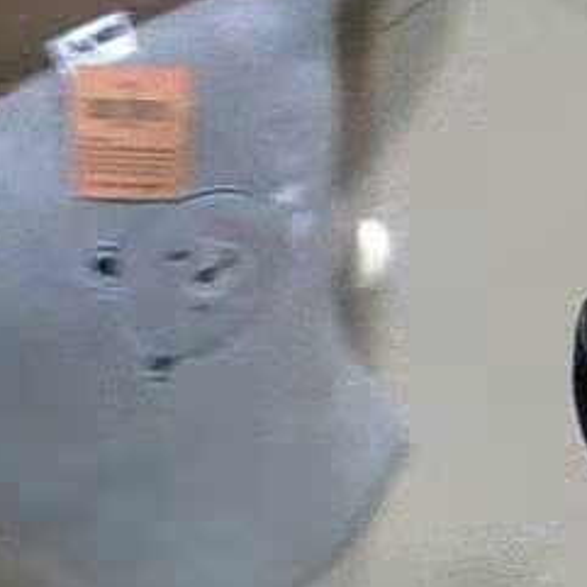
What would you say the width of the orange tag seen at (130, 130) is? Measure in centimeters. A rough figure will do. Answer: 5 centimeters
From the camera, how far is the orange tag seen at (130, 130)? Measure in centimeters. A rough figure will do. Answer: 36 centimeters
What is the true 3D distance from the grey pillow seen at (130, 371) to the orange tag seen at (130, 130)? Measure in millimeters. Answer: 97 millimeters
